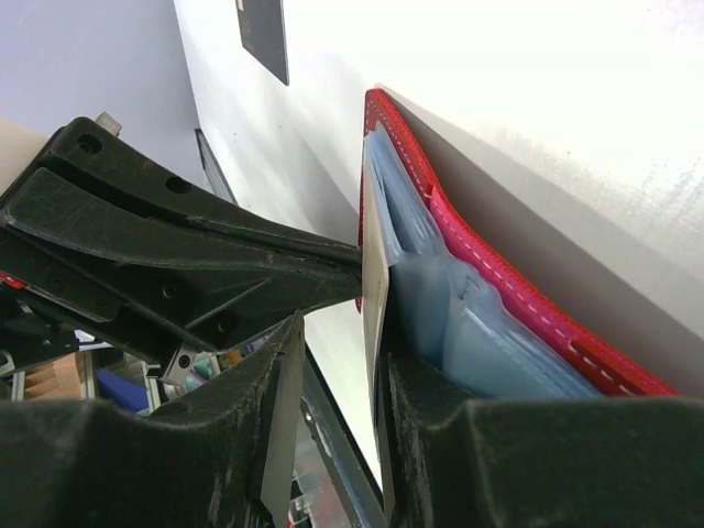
To place the card holder located at 612,373 at the black card located at 260,17, the robot would have to move it horizontally to the left in the image.
Distance to the camera of the card holder located at 612,373, compared with the black card located at 260,17: closer.
The way the black card located at 260,17 must go, vertically in the frame, to land at the card holder located at 612,373 is down.
